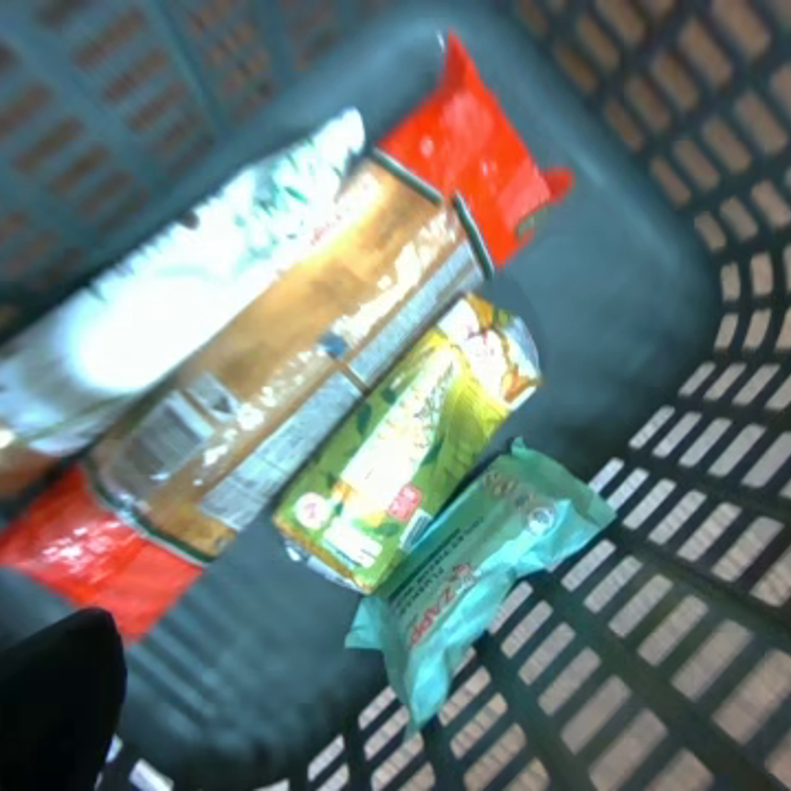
- Starting at the red-ended packet at (104,539) in the picture, which horizontal direction leads toward the green packet at (530,515), left or right?
[a] left [b] right
- [b] right
- If the green packet at (530,515) tows the red-ended packet at (104,539) behind it, which way is the pair heading in the image, left or right?
[a] right [b] left
- [a] right
